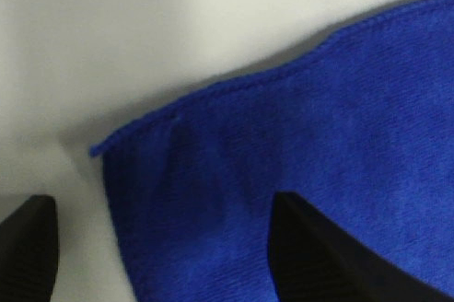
* **lateral and vertical gripper move to the deep blue towel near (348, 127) (cm; count right and up as positive):** [5.5, 2.0]
* **the deep blue towel along-axis distance ahead of gripper (cm):** 2.0
